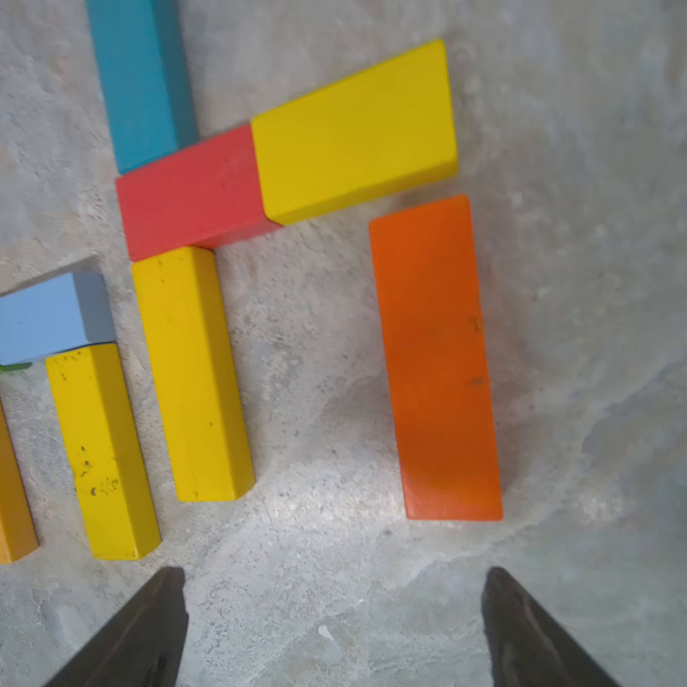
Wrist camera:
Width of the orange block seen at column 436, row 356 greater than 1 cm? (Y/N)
Y
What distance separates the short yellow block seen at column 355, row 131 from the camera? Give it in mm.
Roughly 116 mm.
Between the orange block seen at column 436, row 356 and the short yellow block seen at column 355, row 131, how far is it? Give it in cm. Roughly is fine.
Straight line: 7 cm.
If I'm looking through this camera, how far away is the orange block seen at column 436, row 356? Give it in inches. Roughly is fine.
It's 4 in away.
